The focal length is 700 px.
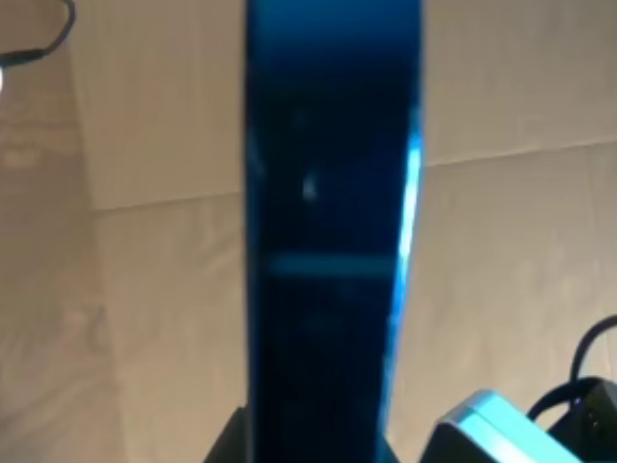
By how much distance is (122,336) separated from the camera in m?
0.96

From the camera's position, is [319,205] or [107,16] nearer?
[319,205]

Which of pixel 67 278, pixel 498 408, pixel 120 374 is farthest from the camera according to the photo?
pixel 120 374

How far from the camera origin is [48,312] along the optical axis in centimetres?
72.5

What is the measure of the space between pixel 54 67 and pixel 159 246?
267 millimetres

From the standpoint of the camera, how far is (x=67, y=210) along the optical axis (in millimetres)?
826

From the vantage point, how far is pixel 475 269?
92.4cm

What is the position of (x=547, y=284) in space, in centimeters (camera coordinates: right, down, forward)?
(31.7, 7.0, 92.2)

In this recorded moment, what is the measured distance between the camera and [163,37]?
0.91m

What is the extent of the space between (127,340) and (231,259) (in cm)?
18.4

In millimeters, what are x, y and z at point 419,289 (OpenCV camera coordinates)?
(148, 76, 932)

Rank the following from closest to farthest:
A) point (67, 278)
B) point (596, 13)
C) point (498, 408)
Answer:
point (498, 408) → point (67, 278) → point (596, 13)

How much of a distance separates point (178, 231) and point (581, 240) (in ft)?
1.76

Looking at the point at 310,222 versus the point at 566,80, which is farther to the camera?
the point at 566,80

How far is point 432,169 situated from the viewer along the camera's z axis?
907mm

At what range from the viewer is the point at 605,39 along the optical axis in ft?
2.88

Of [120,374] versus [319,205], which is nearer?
[319,205]

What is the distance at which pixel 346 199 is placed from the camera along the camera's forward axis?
0.156ft

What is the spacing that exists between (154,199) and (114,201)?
0.182 ft

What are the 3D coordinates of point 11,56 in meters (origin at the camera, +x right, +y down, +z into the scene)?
(-0.213, -0.126, 0.490)

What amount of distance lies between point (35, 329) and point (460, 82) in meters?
0.58

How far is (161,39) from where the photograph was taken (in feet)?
2.97

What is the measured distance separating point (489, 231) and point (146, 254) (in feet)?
1.51
